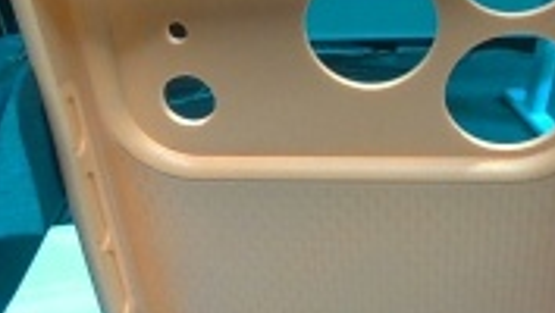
Prompt: I want to know how far pixel (431,230) is from the orange phone case at (359,211). (in m)
Response: about 0.010 meters

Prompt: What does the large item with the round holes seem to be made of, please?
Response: It seems to be made of molded plastic or a similar smooth material.

Prompt: Is pixel (503,167) in front of pixel (518,86), as seen from the camera?
Response: yes

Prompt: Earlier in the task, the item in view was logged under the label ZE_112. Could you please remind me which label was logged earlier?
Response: ZE_112

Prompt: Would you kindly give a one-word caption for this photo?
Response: Closeup

Prompt: Can you tell how far the orange phone case at (359,211) is from the camera? (in m)
Response: about 0.090 meters

Prompt: Range to pixel (506,255)? (in m)
Response: about 0.090 meters

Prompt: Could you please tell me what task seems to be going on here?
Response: Handling or inspecting a phone case

